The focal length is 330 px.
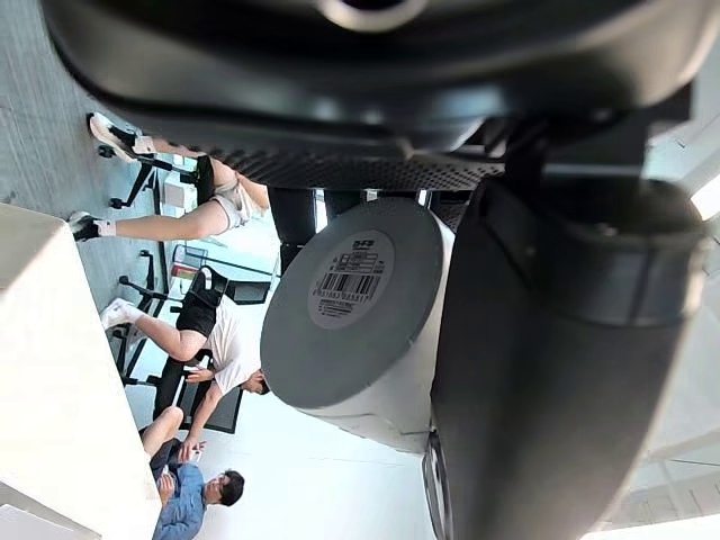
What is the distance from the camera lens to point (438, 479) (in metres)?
0.08

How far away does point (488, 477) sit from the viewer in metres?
0.06

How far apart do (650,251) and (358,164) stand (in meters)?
0.06

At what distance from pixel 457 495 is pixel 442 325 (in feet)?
0.11

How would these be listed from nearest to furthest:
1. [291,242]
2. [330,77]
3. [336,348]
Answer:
[330,77]
[336,348]
[291,242]

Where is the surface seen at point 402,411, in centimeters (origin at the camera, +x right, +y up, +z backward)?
(0.6, -3.1, -8.4)

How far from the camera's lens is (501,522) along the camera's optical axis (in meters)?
0.06

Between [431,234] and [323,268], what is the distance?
1.55 inches

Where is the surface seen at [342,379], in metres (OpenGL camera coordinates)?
(-0.008, -0.023, -0.084)

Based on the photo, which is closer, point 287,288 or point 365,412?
point 365,412

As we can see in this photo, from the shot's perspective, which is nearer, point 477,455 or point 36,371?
point 477,455

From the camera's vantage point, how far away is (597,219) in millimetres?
41

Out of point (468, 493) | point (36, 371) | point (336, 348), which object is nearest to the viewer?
point (468, 493)

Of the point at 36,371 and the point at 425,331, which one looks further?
the point at 36,371

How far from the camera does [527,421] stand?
5.1 cm

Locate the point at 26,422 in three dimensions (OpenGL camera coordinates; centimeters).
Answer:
(-25.5, -9.9, -24.1)

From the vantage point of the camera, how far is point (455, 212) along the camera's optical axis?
0.410 feet

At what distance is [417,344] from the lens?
0.08 metres

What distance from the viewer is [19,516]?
9.81 inches

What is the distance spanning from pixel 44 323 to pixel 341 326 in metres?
0.27

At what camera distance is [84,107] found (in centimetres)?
154.5

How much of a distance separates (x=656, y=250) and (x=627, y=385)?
1.9cm

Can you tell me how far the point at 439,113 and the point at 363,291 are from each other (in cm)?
5.6
